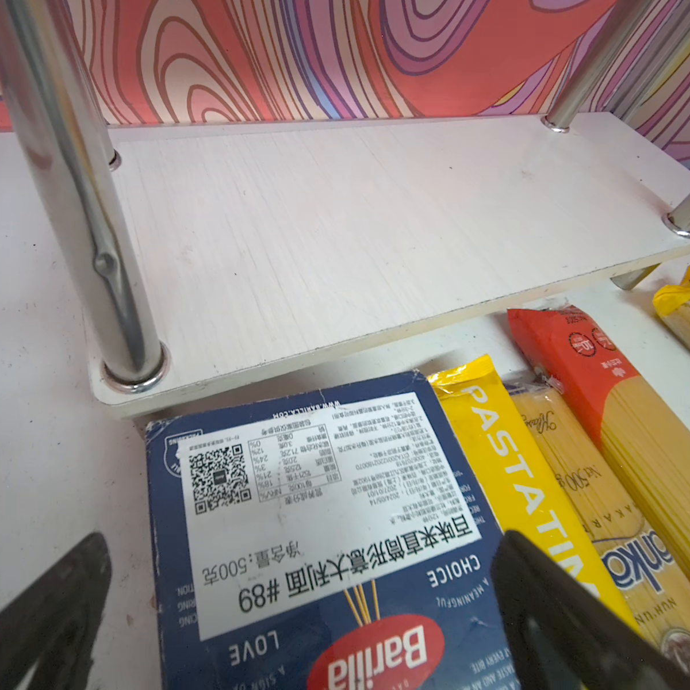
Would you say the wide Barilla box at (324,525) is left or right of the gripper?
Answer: Right
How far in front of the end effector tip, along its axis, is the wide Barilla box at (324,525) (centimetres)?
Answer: 4.2 cm
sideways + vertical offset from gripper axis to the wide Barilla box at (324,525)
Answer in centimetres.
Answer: Right by 1.0 cm and down by 4.2 cm
